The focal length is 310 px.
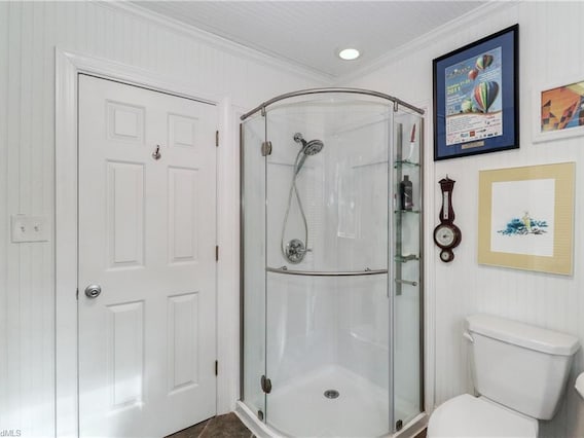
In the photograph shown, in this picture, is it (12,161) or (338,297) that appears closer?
(12,161)

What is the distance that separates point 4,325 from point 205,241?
979mm

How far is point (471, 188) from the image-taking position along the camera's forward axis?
172 centimetres

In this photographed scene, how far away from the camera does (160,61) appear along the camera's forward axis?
1825mm

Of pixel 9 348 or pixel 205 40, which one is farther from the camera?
pixel 205 40

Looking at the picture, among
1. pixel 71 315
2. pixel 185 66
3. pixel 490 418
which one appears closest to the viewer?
pixel 490 418

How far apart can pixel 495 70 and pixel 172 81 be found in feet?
5.96

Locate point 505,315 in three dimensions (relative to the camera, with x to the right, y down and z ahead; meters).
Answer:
(1.13, 0.51, 1.57)

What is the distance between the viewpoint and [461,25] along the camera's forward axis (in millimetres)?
1727

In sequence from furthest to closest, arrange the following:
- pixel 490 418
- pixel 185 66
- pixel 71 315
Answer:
pixel 185 66
pixel 71 315
pixel 490 418

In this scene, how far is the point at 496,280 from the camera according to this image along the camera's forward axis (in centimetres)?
161

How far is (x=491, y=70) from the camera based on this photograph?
1600 mm

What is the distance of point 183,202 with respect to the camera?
6.26 ft

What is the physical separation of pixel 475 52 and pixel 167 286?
2.22 m

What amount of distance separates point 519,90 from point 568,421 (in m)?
1.60

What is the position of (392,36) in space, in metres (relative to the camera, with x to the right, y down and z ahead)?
(0.64, -1.15, 1.91)

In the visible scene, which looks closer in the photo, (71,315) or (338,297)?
(71,315)

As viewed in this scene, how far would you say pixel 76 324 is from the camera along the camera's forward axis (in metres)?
1.60

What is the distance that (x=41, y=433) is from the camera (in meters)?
1.52

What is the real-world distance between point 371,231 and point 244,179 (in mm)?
917

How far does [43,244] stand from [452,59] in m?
2.40

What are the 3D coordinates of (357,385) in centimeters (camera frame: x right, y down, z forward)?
(44, 111, 202)

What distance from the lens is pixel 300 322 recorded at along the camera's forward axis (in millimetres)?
2056
